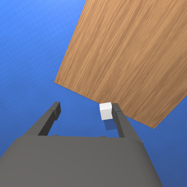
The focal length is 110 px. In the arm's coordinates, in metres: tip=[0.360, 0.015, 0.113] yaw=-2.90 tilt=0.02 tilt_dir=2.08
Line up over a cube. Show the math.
Cube: pixel (106, 110)
Where the gripper would land: (89, 79)
Error right in the image ≈ 0.040 m
Error up in the image ≈ -0.067 m
Image right, in the arm's axes = (cos(yaw), sin(yaw)) = (cos(-2.90), sin(-2.90)) = (-0.971, -0.239)
Image up, in the arm's axes = (-sin(yaw), cos(yaw)) = (0.239, -0.971)
Move = error right × image right + error up × image up = 0.040 × (-0.971, -0.239) + (-0.067) × (0.239, -0.971) = (-0.055, 0.055) m
Goal = tip + move = (0.360, 0.015) + (-0.055, 0.055) = (0.305, 0.070) m
Length of the move = √((-0.055)² + 0.055²) = 0.078 m
Already lined up (within 0.02 m)? 0.078 ≥ 0.02, so no
